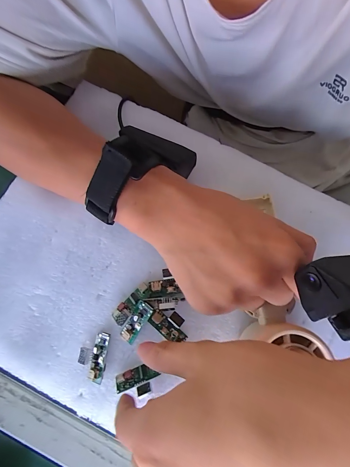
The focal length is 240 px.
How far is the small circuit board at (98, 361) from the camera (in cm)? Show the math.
Endpoints: (103, 332), (95, 383)
Real size ≈ 4.3 cm
Apparent size = √((103 − 95)² + (383 − 332)²) = 52 px
Distance from the camera = focal length × real size / apparent size = 240 × 4.3 / 52 = 19.8 cm
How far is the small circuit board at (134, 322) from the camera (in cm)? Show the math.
Endpoints: (147, 304), (124, 340)
Real size ≈ 3.6 cm
Apparent size = √((147 − 124)² + (340 − 304)²) = 43 px
Distance from the camera = focal length × real size / apparent size = 240 × 3.6 / 43 = 20.1 cm
